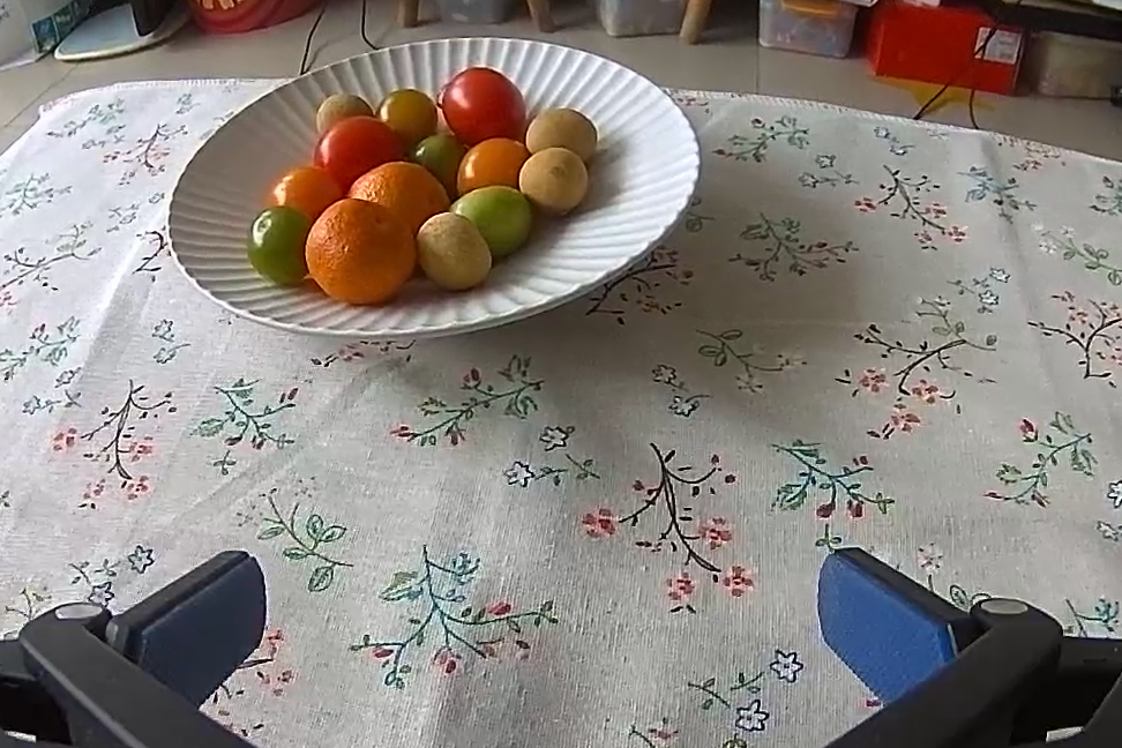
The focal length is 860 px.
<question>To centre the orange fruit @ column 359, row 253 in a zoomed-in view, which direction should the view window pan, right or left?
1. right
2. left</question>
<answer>2. left</answer>
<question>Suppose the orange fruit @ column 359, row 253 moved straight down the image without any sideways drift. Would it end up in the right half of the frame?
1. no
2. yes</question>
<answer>1. no</answer>
